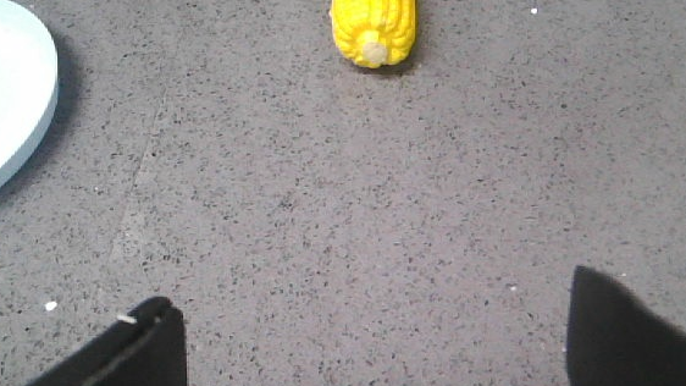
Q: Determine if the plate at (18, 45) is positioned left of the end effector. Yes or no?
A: yes
